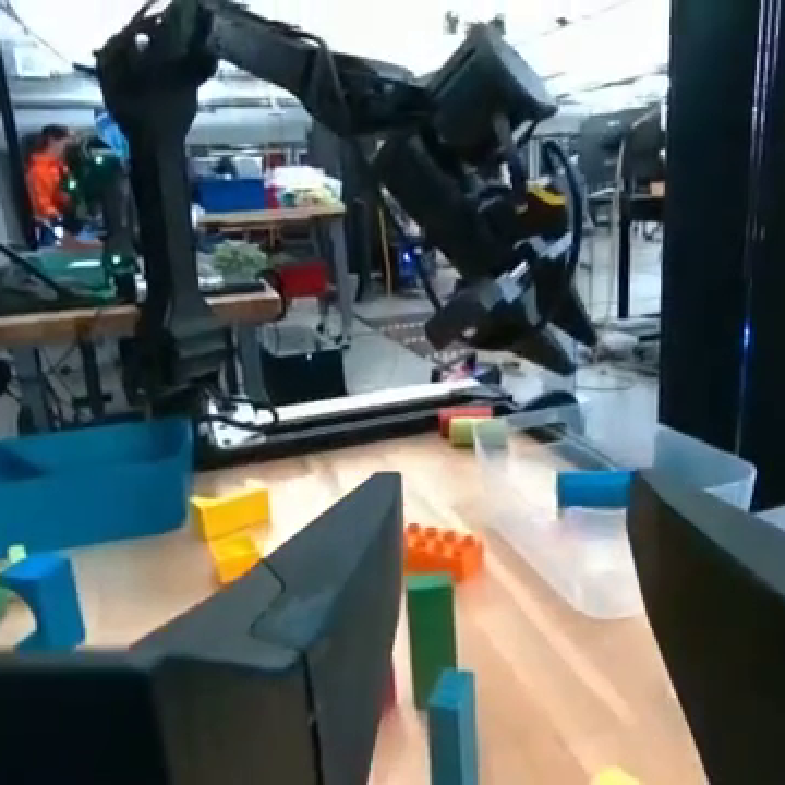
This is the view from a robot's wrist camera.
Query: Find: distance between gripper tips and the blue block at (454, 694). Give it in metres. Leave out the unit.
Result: 0.210
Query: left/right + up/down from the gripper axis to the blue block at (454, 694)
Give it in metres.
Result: 0.007 to the left, 0.162 down
